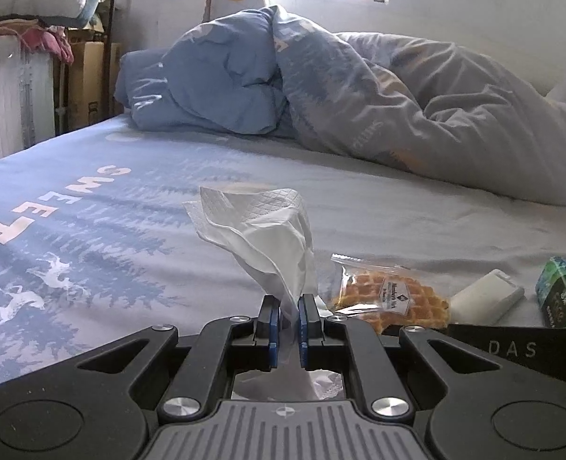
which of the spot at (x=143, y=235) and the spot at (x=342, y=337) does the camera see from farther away The spot at (x=143, y=235).
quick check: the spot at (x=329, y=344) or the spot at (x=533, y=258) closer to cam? The spot at (x=329, y=344).
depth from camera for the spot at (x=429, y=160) 24.0 inches.
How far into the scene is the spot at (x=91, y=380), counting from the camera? 2.5 inches.
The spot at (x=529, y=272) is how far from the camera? 13.6 inches.
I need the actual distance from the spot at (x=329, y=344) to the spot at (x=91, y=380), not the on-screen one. 2.7 inches.
